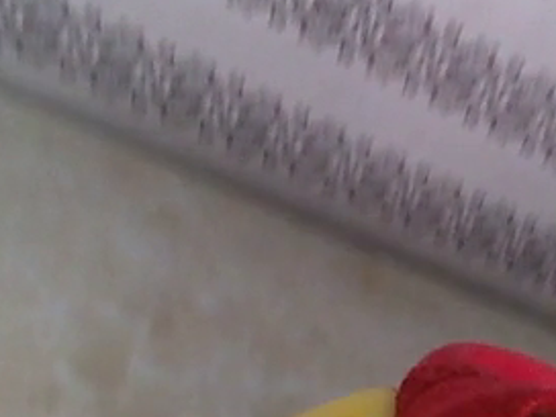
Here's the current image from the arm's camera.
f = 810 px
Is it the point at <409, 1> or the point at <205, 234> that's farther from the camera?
the point at <205, 234>

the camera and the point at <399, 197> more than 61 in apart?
no

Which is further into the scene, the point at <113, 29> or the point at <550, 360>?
the point at <550, 360>

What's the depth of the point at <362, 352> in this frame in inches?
26.7 in

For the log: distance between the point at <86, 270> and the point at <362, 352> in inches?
9.1 in

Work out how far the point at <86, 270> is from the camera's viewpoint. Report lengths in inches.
24.1 in

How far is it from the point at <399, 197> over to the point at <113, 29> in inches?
11.1 in

